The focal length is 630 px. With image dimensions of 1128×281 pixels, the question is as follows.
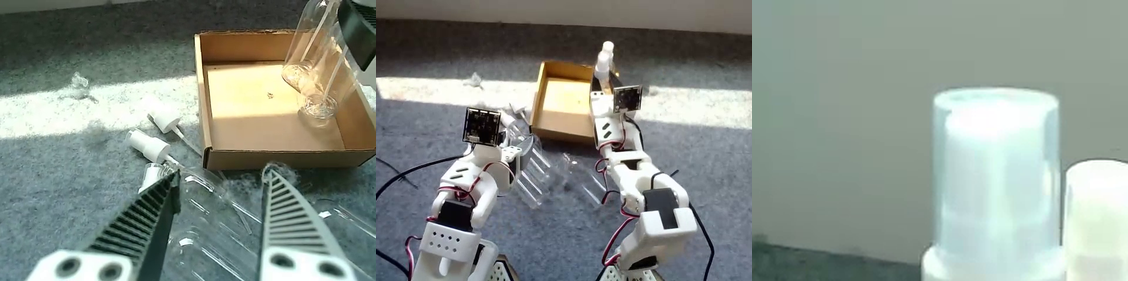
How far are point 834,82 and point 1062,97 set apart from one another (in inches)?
4.91

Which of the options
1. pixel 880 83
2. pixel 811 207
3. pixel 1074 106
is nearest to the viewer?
pixel 1074 106

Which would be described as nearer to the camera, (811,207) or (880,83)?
(880,83)

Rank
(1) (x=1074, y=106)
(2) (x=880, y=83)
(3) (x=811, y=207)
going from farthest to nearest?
1. (3) (x=811, y=207)
2. (2) (x=880, y=83)
3. (1) (x=1074, y=106)

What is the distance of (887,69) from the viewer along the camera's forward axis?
350mm

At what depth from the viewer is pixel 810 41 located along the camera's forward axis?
0.360m

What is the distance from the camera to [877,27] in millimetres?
345

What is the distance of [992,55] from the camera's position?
0.328 metres

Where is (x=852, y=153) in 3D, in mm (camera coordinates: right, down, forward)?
(-48, 8, 374)

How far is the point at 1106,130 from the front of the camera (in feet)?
1.047

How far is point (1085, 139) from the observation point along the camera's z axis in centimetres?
32.5

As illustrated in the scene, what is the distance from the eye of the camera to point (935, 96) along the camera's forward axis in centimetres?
34.6

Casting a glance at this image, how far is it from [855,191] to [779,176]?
1.84 inches

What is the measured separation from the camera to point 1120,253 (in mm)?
132

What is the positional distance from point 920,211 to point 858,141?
5.2 cm

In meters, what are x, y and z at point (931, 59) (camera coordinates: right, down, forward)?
(-0.004, -0.042, 0.340)

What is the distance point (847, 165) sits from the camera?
378mm

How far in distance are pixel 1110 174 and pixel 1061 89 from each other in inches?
7.55

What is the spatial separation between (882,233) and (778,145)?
77 millimetres

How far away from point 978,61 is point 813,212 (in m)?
0.141

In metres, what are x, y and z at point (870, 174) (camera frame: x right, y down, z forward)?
(-0.039, 0.020, 0.375)

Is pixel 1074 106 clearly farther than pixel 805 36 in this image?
No
